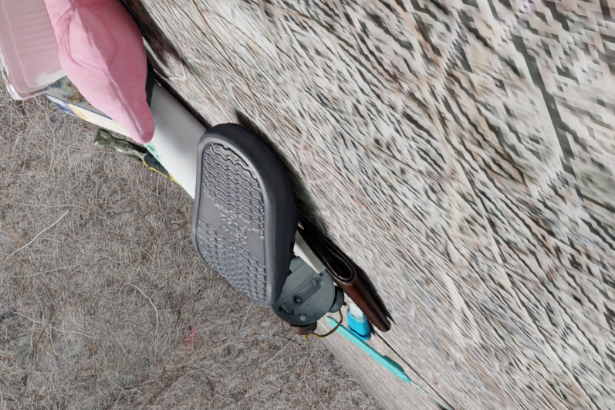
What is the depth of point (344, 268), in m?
0.696
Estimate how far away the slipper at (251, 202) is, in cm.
66.6
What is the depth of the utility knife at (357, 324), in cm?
89.4
